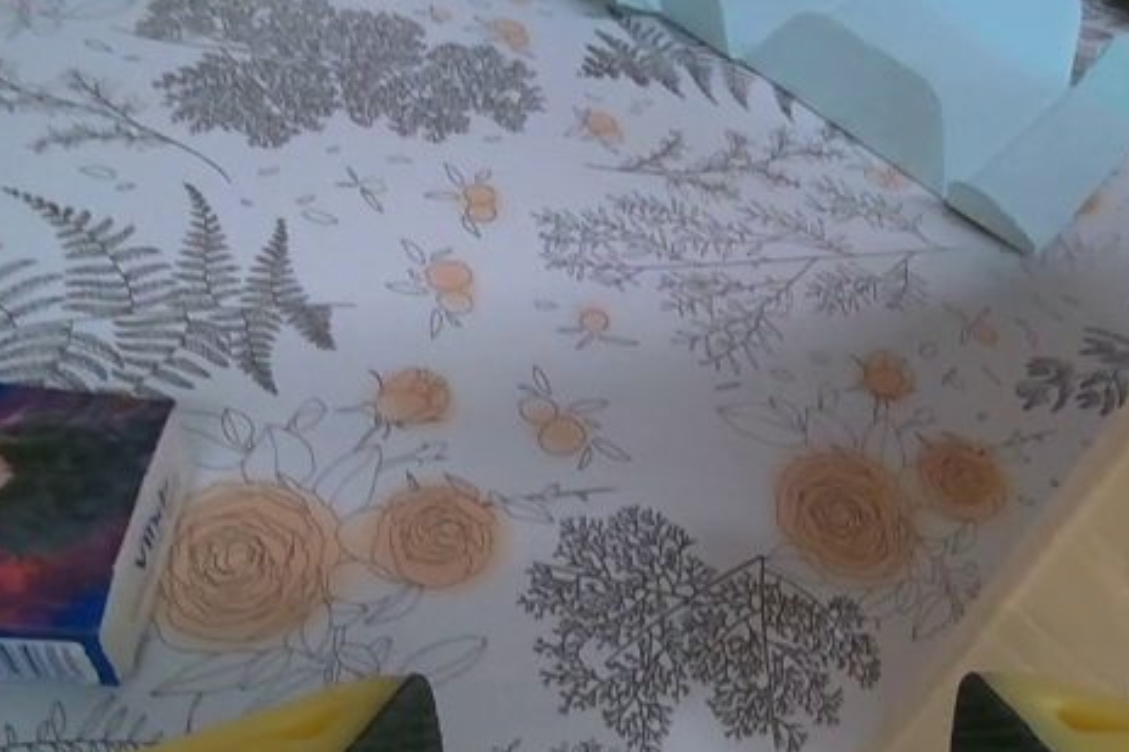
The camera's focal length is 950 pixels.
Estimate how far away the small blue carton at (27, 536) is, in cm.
17.9
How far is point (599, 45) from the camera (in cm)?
36.6
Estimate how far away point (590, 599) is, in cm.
21.9
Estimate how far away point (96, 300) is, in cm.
23.5
